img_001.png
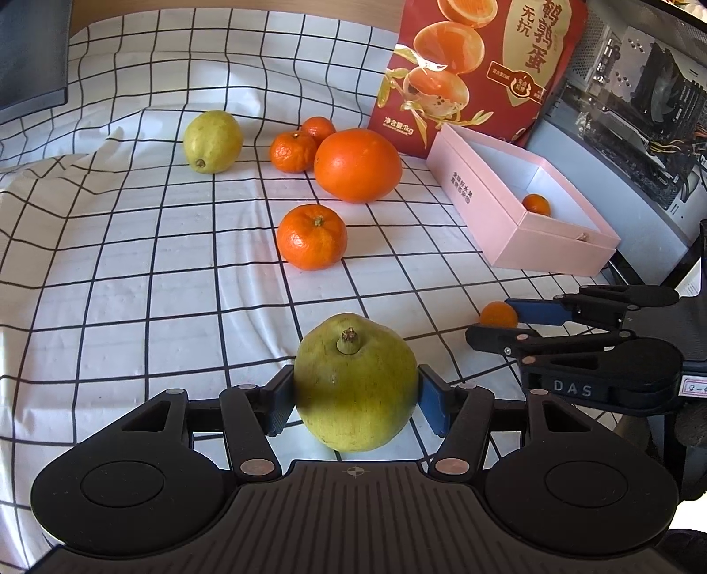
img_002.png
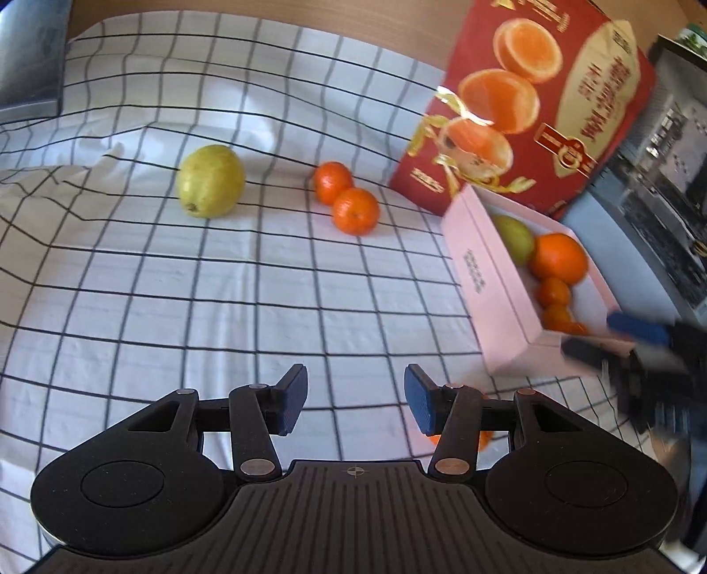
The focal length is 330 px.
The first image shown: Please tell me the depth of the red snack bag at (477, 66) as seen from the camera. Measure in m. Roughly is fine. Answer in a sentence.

The photo places the red snack bag at (477, 66) at a depth of 0.32 meters.

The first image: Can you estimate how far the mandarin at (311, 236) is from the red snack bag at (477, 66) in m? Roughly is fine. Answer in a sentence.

A straight line from the red snack bag at (477, 66) to the mandarin at (311, 236) would be 0.32 meters long.

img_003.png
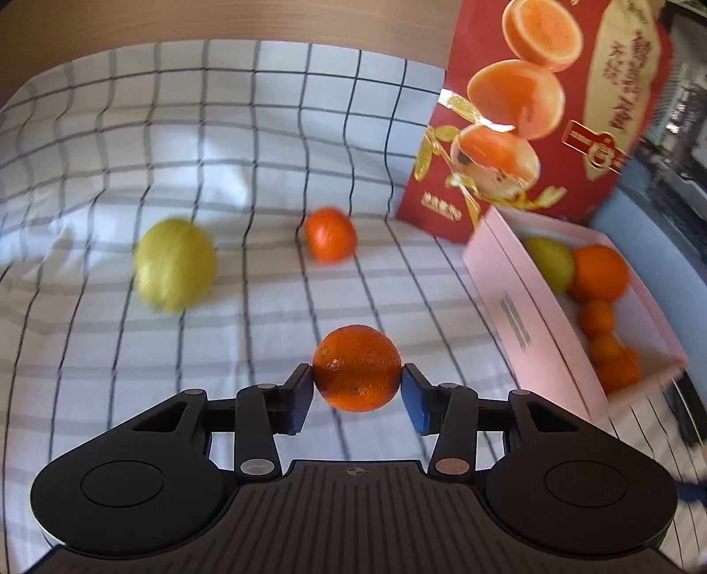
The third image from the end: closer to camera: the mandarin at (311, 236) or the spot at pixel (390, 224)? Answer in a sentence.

Between the mandarin at (311, 236) and the spot at pixel (390, 224), the one more in the foreground is the mandarin at (311, 236).

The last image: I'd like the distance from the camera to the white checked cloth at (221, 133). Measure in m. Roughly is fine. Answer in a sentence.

Seen from the camera, the white checked cloth at (221, 133) lies at a depth of 0.23 meters.

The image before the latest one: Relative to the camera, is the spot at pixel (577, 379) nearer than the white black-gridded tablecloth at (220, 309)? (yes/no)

No

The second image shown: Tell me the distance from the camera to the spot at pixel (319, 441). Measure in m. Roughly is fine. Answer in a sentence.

The photo places the spot at pixel (319, 441) at a depth of 0.18 meters.

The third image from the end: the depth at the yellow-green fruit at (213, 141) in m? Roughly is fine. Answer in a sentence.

From the lens, the yellow-green fruit at (213, 141) is about 0.25 meters away.

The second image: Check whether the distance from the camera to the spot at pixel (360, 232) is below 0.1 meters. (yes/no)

No

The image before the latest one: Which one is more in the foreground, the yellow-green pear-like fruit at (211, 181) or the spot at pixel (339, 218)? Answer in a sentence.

Out of the yellow-green pear-like fruit at (211, 181) and the spot at pixel (339, 218), closest to the camera is the yellow-green pear-like fruit at (211, 181).

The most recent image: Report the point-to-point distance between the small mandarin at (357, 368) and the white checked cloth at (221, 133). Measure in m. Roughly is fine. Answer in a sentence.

Measured in 3D, the distance from the small mandarin at (357, 368) to the white checked cloth at (221, 133) is 0.22 meters.

